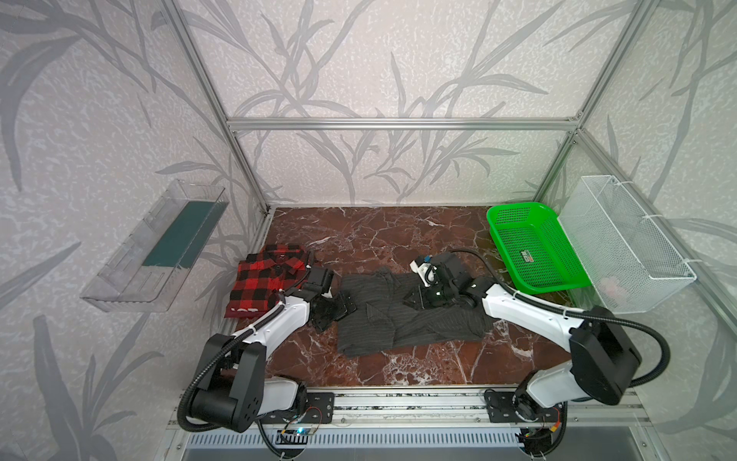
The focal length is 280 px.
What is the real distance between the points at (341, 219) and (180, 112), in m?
0.627
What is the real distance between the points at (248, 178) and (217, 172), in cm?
16.5
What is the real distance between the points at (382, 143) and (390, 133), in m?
0.051
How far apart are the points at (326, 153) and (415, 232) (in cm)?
47.2
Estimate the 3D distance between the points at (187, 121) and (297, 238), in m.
0.522
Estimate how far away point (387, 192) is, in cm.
124.5
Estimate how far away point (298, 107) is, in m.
0.949
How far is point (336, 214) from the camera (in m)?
1.209
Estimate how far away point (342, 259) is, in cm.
107.7
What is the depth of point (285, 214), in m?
1.230
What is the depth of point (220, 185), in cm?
97.6
